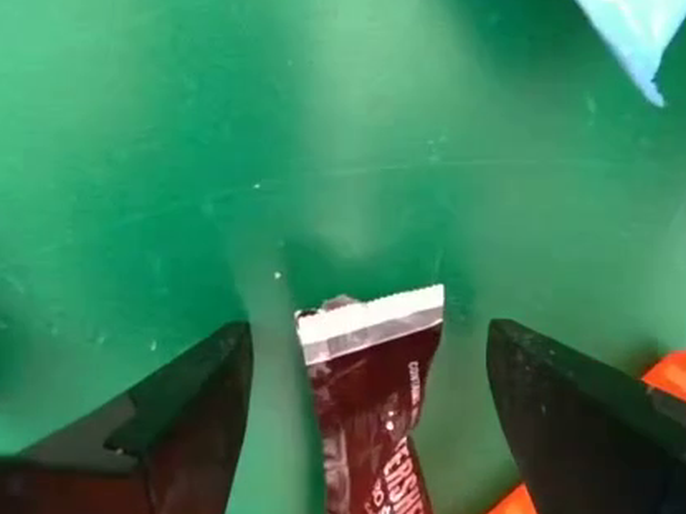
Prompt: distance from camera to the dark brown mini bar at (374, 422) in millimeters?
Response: approx. 103 millimetres

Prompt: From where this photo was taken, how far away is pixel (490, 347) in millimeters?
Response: approx. 106 millimetres

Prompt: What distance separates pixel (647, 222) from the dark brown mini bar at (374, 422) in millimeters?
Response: approx. 67 millimetres

